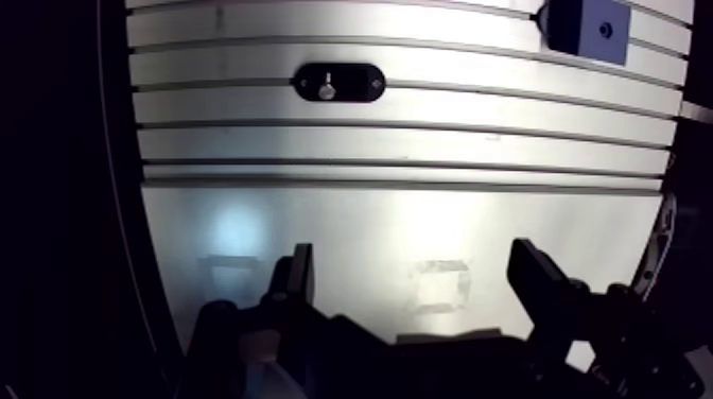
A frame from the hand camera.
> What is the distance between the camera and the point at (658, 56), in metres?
It's roughly 0.430 m from the lens.
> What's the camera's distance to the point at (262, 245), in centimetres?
Maybe 53.7 cm.
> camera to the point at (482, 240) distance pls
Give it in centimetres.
It's about 54.2 cm away.
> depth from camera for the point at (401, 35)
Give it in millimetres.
About 435 mm from the camera.
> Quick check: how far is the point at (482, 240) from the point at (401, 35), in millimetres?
295 mm or so.
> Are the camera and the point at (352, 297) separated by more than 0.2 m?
Yes.
